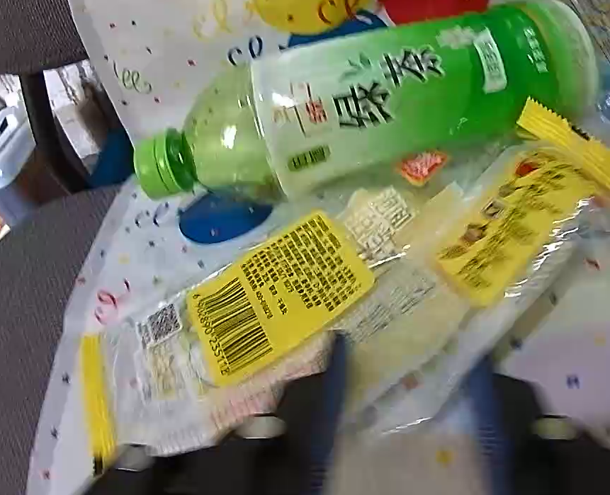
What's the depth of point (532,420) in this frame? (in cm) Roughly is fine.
Point (532,420) sits about 8 cm away.
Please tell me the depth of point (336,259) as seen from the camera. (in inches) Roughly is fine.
I'd estimate 6 in.
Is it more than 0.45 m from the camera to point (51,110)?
nope
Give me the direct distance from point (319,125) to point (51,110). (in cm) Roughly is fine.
approx 23 cm
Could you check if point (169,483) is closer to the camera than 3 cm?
nope
